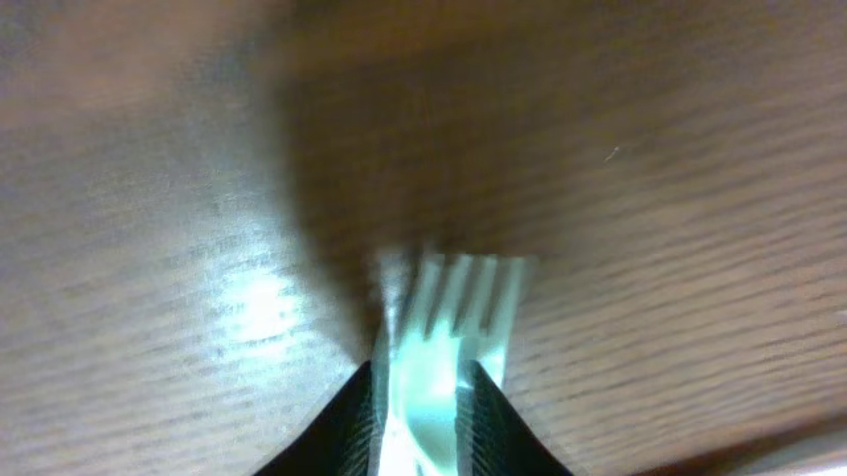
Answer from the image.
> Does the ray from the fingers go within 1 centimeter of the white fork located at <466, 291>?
Nope.
